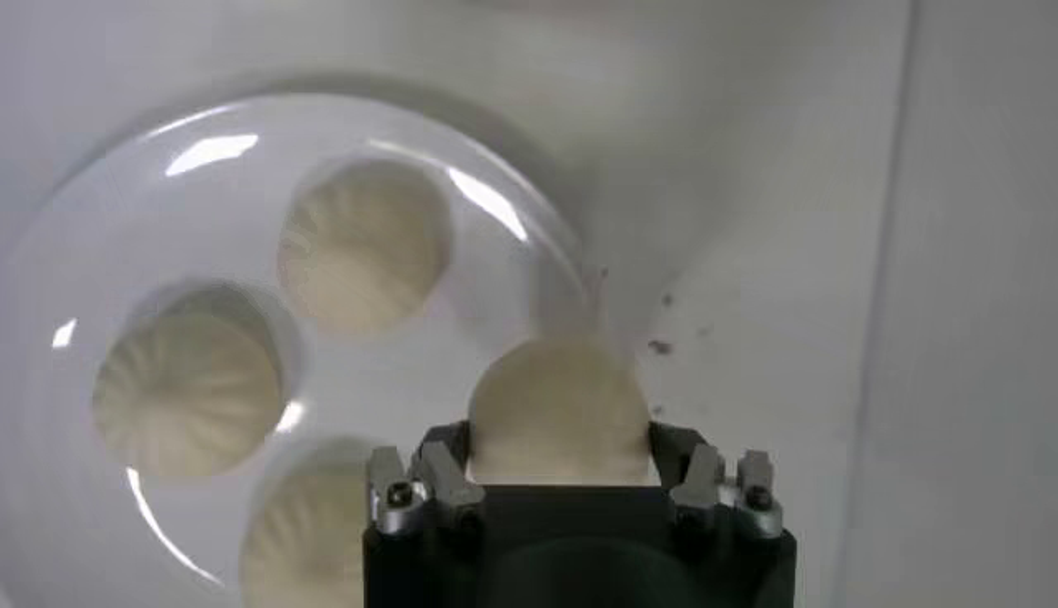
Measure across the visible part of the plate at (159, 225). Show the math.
True span ≈ 19.9 cm
Edges: (89, 166), (320, 451)
Apparent span = √((320 - 89)² + (451 - 166)²) = 367 px
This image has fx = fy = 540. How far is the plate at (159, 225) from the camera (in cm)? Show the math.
Distance = focal length × true span / apparent span = 540 × 19.9 / 367 = 29.3 cm
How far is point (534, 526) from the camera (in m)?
0.14
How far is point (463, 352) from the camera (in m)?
0.34
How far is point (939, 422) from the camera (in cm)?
31.0
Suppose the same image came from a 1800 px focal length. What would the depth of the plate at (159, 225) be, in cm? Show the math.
Distance = focal length × true span / apparent span = 1800 × 19.9 / 367 = 97.6 cm
